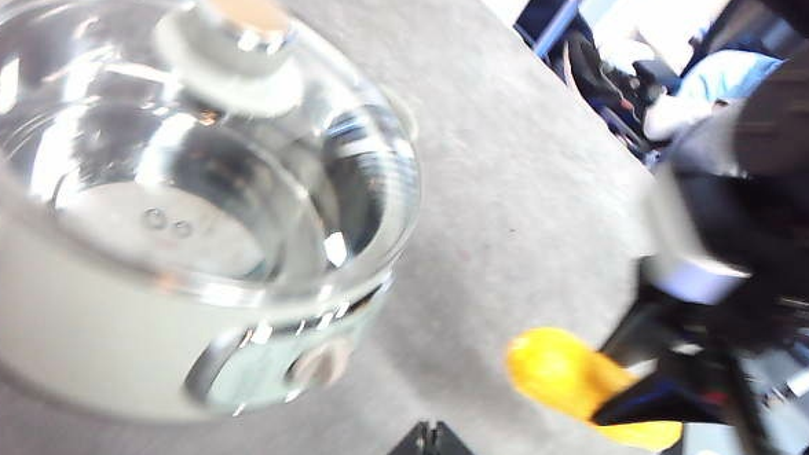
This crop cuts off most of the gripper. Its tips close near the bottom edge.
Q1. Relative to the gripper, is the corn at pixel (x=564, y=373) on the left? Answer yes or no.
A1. no

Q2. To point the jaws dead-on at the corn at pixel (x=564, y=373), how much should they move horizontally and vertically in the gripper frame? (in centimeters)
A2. right: 7.9 and down: 8.7

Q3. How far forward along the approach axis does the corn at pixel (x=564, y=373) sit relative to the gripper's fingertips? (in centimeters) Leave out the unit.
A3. 21.5

